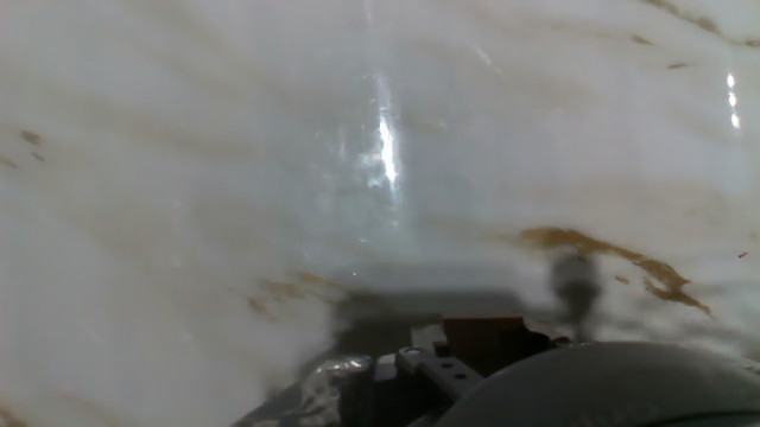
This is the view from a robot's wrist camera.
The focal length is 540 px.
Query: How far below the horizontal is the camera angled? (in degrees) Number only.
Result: 88
